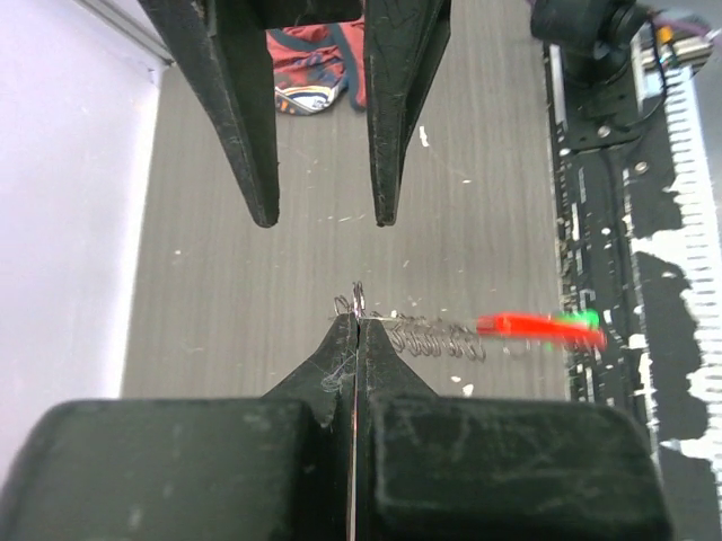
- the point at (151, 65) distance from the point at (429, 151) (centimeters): 65.6
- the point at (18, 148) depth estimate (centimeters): 66.7
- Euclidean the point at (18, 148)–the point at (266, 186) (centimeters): 73.2
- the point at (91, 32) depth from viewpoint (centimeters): 78.3
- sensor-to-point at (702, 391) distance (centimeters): 39.1
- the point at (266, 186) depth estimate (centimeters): 14.9
